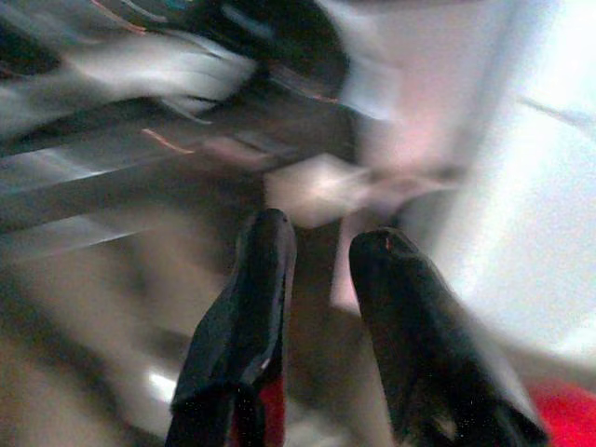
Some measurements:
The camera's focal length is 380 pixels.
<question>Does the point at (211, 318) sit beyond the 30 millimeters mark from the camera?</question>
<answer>yes</answer>
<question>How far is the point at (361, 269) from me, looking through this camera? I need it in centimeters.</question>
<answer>8.9 centimeters</answer>
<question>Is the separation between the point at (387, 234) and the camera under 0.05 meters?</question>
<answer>no</answer>
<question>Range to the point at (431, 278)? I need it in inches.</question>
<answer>2.9 inches</answer>
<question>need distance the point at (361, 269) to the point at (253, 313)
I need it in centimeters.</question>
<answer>3.4 centimeters</answer>
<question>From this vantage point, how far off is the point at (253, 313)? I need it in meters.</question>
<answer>0.064 meters</answer>
